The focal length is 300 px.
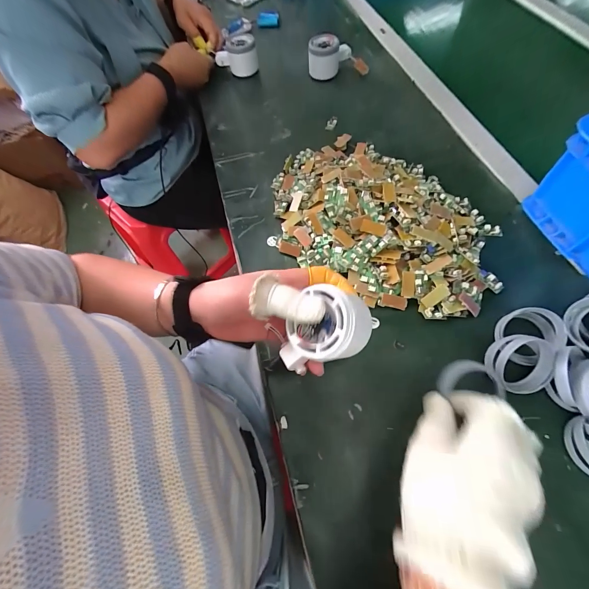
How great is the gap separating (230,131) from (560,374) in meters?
0.597

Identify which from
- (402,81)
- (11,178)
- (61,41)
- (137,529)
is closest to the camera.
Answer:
(137,529)

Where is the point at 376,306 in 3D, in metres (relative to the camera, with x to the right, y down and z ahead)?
(0.101, 0.015, 0.368)

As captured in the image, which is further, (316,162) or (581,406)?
(316,162)

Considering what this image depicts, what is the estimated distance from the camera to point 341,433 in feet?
1.018

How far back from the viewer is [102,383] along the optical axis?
0.639 feet

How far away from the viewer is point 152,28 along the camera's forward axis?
609 millimetres

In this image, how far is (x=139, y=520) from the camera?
0.168m

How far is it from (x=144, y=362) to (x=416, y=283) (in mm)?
299

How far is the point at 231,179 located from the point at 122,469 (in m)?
0.427

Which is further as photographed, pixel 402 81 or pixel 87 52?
pixel 402 81

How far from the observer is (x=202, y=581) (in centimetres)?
16.8

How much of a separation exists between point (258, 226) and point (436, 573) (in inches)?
15.55

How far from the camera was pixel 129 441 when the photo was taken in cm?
18.8

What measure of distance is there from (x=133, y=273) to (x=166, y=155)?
0.519 m

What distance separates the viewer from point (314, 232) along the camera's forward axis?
15.78 inches

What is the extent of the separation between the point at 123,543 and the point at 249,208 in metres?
0.394

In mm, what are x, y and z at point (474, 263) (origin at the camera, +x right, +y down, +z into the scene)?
(224, -38, 370)

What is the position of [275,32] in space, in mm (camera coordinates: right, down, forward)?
(-48, -650, 741)

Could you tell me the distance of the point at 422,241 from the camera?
0.369 meters

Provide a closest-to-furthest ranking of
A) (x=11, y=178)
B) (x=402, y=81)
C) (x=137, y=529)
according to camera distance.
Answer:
(x=137, y=529), (x=402, y=81), (x=11, y=178)

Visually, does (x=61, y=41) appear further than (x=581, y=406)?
Yes

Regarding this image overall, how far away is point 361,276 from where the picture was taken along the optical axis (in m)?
0.379
